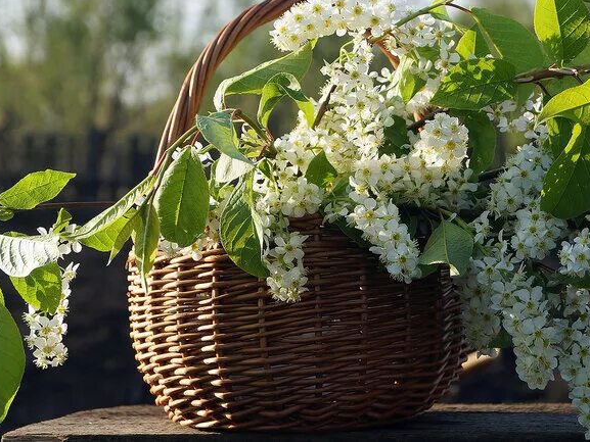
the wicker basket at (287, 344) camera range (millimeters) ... 911
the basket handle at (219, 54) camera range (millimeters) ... 1014
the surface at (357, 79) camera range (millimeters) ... 927
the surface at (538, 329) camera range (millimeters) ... 882
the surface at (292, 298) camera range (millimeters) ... 883
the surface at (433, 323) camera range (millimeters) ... 957
